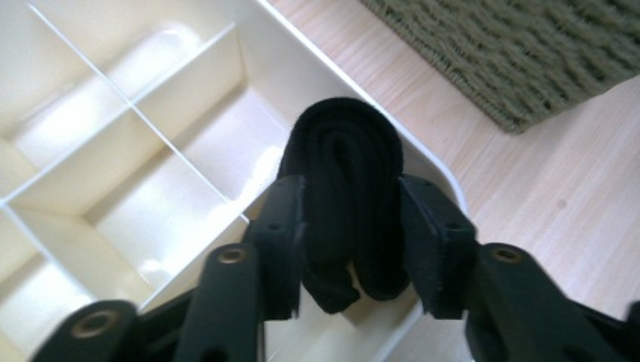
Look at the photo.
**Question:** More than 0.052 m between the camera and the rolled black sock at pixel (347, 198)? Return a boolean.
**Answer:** true

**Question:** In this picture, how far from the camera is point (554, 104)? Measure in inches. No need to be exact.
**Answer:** The camera is 7 in from point (554, 104).

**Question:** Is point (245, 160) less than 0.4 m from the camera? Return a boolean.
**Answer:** true

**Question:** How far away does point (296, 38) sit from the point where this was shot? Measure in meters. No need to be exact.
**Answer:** Point (296, 38) sits about 0.12 m away.

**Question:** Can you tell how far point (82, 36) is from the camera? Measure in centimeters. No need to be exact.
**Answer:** About 16 cm from the camera.

